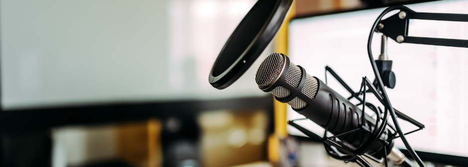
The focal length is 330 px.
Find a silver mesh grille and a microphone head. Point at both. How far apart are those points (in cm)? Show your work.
Silver mesh grille: pixel (269, 70), depth ≈ 41.7 cm
Microphone head: pixel (290, 79), depth ≈ 42.0 cm
Difference in the image plane ≈ 2.9 cm
Depth difference = 42.0 - 41.7 = 0.3 cm
Distance = √(difference in the image plane² + depth difference²) = √(2.9² + 0.3²) = 2.9 cm
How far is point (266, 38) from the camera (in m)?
0.33
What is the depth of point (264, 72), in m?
0.42
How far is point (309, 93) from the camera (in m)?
0.44
